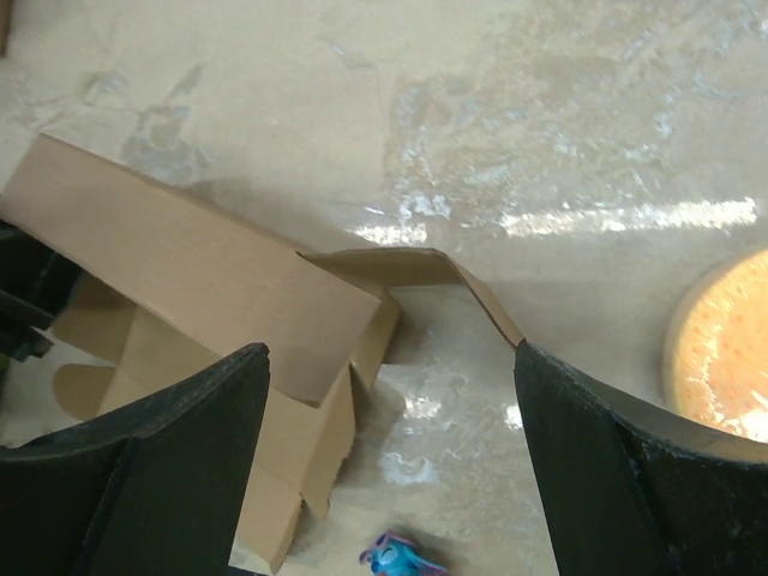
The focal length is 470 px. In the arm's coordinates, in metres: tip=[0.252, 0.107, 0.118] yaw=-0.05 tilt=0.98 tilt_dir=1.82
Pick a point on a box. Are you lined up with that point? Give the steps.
Box: pixel (192, 276)
Spot straight below the gripper: (472, 337)
Offset right in the image ≈ -0.092 m
Offset up in the image ≈ 0.027 m
Image right, in the arm's axes = (cos(yaw), sin(yaw)) = (cos(-0.05), sin(-0.05)) = (0.999, -0.050)
Image up, in the arm's axes = (-sin(yaw), cos(yaw)) = (0.050, 0.999)
Move = offset right × image right + offset up × image up = -0.092 × (0.999, -0.050) + 0.027 × (0.050, 0.999) = (-0.091, 0.032) m
Goal = tip + move = (0.252, 0.107) + (-0.091, 0.032) = (0.161, 0.139) m
Length of the move = √((-0.091)² + 0.032²) = 0.096 m
Lined up (within 0.02 m)? 0.096 ≥ 0.02, so no
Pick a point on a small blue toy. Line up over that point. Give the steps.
Small blue toy: pixel (402, 555)
Spot straight below the gripper: (472, 337)
Offset right in the image ≈ -0.033 m
Offset up in the image ≈ -0.113 m
Image right, in the arm's axes = (cos(yaw), sin(yaw)) = (cos(-0.05), sin(-0.05)) = (0.999, -0.050)
Image up, in the arm's axes = (-sin(yaw), cos(yaw)) = (0.050, 0.999)
Move = offset right × image right + offset up × image up = -0.033 × (0.999, -0.050) + (-0.113) × (0.050, 0.999) = (-0.039, -0.111) m
Goal = tip + move = (0.252, 0.107) + (-0.039, -0.111) = (0.213, -0.004) m
Length of the move = √((-0.039)² + (-0.111)²) = 0.118 m
Lined up to begin with (within 0.02 m)? 0.118 ≥ 0.02, so no
